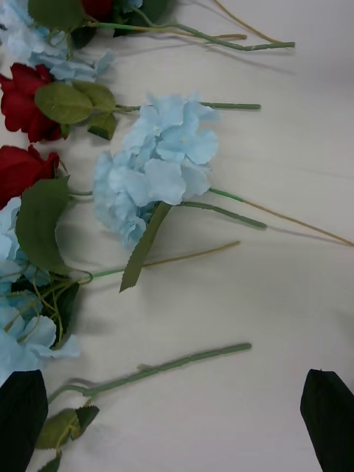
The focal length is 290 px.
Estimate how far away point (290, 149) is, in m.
0.354
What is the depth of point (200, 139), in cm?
24.1
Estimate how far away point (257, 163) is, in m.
0.350
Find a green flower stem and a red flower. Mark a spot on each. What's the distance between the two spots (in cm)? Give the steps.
Green flower stem: at (151, 371), depth ≈ 29.1 cm
Red flower: at (18, 104), depth ≈ 30.8 cm
Offset across the image ≈ 31.4 cm
Depth offset = 30.8 - 29.1 = 1.7 cm
Total distance = sqrt(offset across the image^2 + depth offset^2) = sqrt(31.4^2 + 1.7^2) = 31.4 cm
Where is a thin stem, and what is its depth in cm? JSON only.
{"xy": [287, 218], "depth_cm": 33.0}
